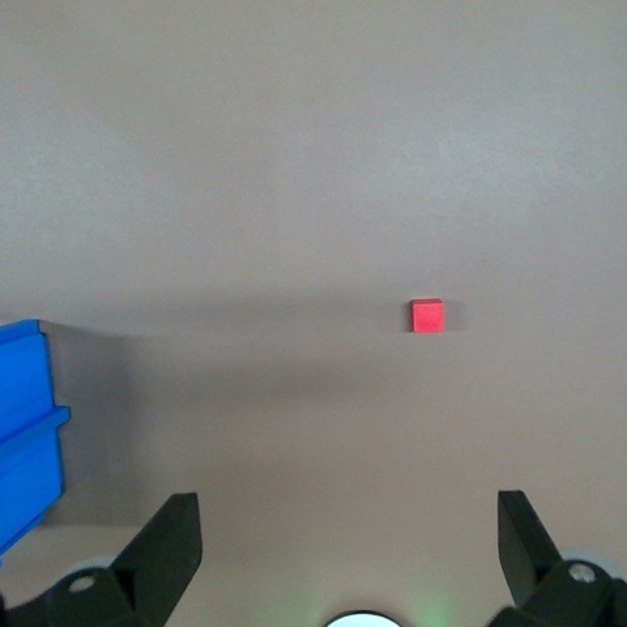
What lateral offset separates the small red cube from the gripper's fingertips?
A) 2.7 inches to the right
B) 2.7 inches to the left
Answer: A) 2.7 inches to the right
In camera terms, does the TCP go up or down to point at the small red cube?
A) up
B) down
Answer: A) up
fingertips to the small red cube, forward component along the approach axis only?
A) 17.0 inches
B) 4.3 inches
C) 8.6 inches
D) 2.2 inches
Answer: A) 17.0 inches
